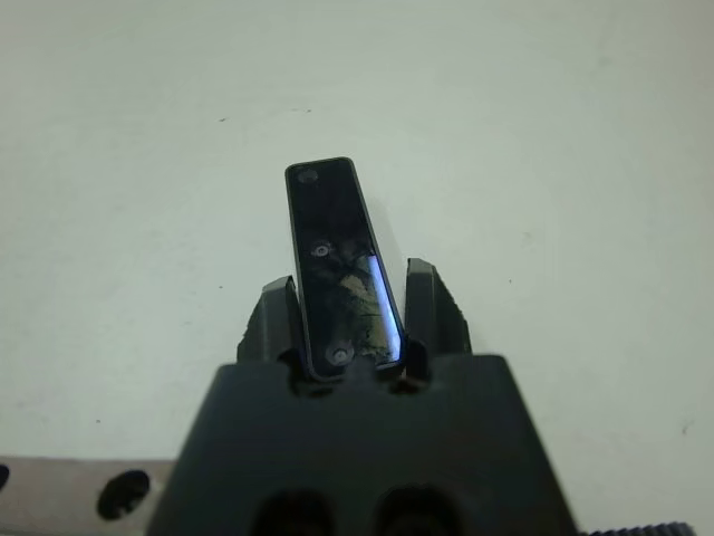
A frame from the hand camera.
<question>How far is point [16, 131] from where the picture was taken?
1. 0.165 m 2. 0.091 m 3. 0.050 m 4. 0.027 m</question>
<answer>1. 0.165 m</answer>
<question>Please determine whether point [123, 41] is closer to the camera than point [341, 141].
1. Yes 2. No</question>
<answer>2. No</answer>
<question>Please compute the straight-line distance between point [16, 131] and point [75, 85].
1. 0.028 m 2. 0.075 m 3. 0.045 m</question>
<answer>3. 0.045 m</answer>
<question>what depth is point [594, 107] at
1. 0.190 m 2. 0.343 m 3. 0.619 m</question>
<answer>1. 0.190 m</answer>
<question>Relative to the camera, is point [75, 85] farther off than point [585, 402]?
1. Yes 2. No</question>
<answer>1. Yes</answer>
